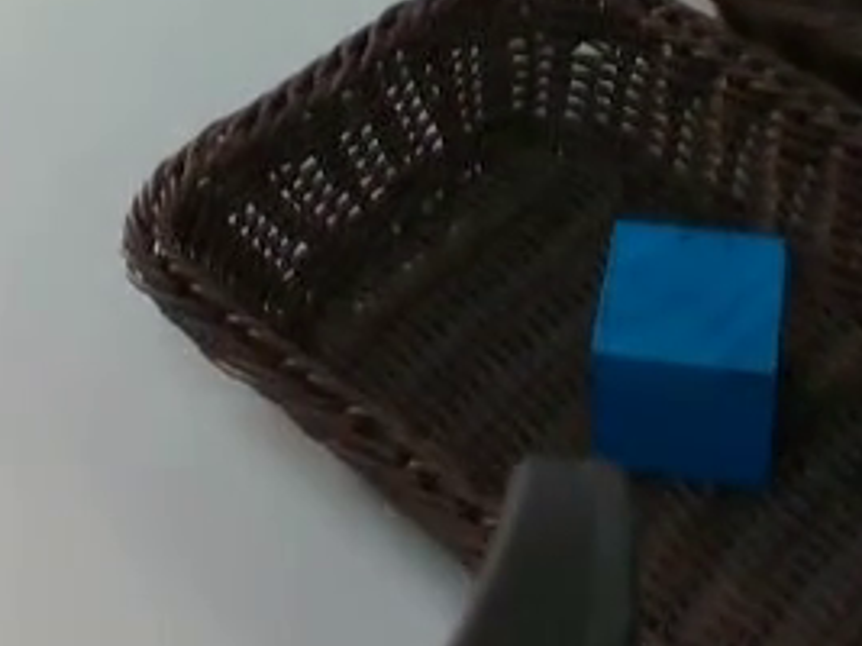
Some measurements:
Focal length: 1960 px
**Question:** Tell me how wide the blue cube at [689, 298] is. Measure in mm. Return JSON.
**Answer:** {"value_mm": 49}

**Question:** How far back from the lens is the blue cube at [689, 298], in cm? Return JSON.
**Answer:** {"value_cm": 53.2}

